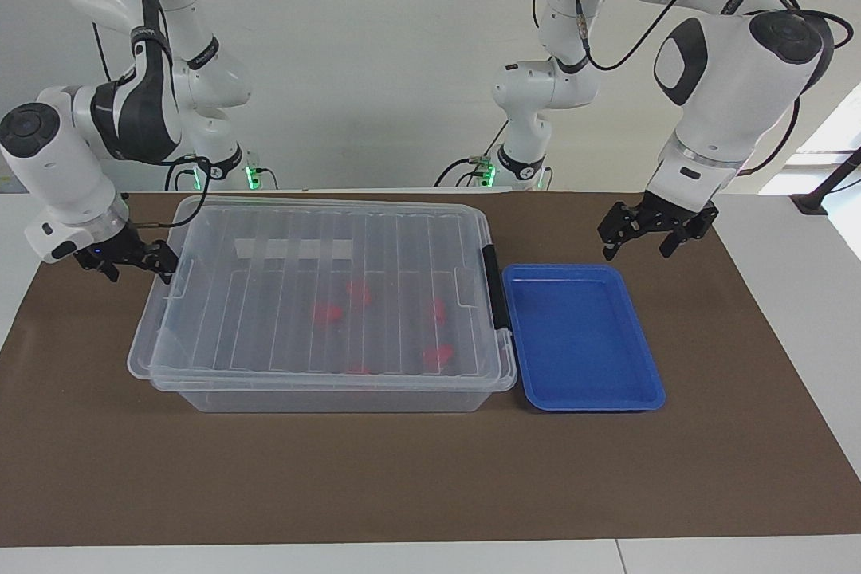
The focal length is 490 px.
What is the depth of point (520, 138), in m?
1.239
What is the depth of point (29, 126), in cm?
54.8
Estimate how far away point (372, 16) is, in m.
1.501
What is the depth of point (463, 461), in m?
0.860
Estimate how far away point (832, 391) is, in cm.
95.8
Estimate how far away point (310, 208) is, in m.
0.968
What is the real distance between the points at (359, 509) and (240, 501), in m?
0.199
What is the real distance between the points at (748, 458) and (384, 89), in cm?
144.4
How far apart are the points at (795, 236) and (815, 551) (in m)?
0.760
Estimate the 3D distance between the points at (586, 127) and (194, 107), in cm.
143.5
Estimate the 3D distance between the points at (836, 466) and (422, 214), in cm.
86.9
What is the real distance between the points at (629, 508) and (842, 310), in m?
0.733
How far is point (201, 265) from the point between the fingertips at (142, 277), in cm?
9.9
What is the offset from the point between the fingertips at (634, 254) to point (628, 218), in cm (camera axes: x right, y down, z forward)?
-5.7, -4.4, -8.9
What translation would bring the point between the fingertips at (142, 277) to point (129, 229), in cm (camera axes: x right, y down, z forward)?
4.7, -6.8, -13.9
